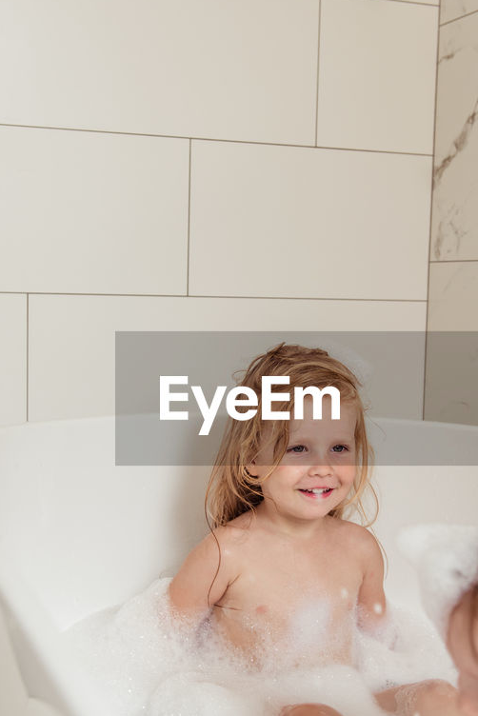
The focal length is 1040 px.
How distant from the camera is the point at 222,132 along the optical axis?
1.80 meters

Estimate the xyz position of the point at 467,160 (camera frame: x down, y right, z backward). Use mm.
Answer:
(-349, 403, -1846)

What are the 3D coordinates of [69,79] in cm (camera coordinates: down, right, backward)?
(-45, -28, -171)

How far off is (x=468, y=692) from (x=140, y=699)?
0.68 m

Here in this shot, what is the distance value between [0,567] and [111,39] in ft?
3.74

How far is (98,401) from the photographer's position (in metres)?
1.77

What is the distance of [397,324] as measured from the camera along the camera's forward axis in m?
1.94

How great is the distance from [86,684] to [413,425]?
108 centimetres

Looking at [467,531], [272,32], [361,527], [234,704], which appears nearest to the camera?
[467,531]

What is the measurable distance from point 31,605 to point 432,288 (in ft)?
4.43

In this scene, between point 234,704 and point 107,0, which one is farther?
point 107,0

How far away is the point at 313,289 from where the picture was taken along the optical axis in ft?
6.14

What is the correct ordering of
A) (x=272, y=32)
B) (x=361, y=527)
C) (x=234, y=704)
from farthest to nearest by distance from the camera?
(x=272, y=32)
(x=361, y=527)
(x=234, y=704)

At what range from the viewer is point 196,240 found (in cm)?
179

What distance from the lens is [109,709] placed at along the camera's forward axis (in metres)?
0.56

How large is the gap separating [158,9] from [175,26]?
4 cm

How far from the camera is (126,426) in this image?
1.59m

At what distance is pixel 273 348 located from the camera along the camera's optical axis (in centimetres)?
172

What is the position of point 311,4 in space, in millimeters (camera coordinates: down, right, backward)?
(-619, 128, -1840)

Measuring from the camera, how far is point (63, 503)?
5.04 feet

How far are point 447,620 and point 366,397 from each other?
4.03 ft

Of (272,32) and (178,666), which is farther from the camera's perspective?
(272,32)

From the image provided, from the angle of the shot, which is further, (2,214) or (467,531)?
(2,214)
